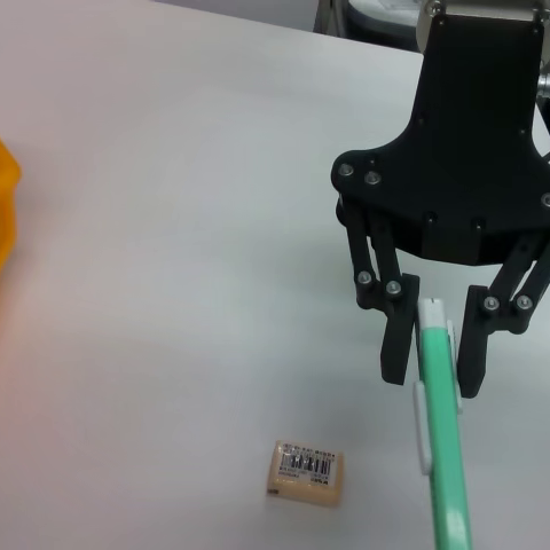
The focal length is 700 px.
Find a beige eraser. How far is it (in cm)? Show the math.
Position in the image: (305, 472)
Edge pixels: (270, 465), (342, 480)
Size in the image = √((342 − 270)² + (480 − 465)²) = 74 px
Physical size ≈ 3.3 cm
Distance from the camera = focal length × physical size ÷ size in the image = 700 × 3.3 ÷ 74 = 31.2 cm
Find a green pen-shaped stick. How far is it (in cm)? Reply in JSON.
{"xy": [437, 395], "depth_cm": 20.1}
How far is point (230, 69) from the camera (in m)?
0.560
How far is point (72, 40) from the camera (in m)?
0.540
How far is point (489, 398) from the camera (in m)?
0.382
